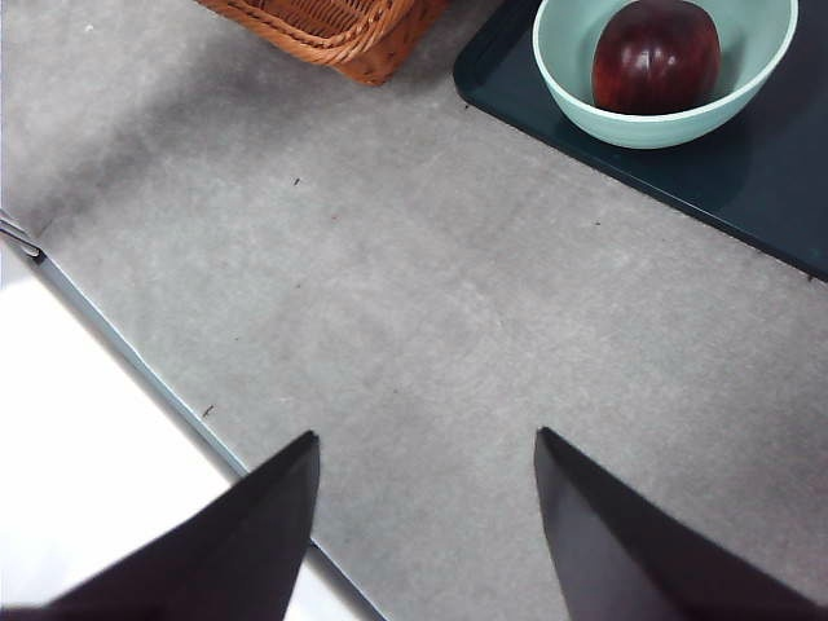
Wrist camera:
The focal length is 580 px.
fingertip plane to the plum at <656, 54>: 19.6cm
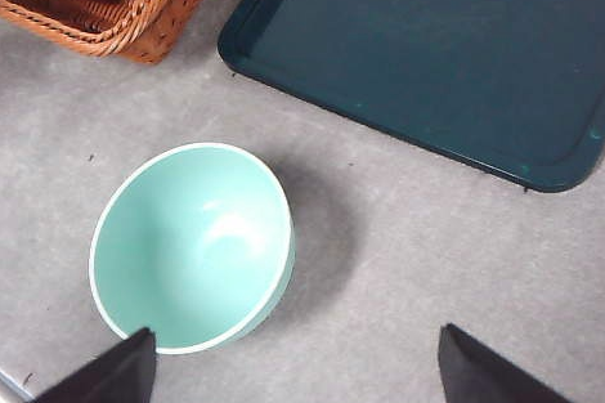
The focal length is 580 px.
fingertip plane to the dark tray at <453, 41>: 28.0cm
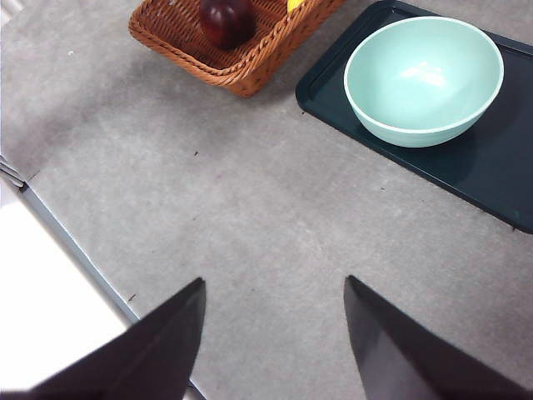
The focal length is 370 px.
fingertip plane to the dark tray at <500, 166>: 19.5cm
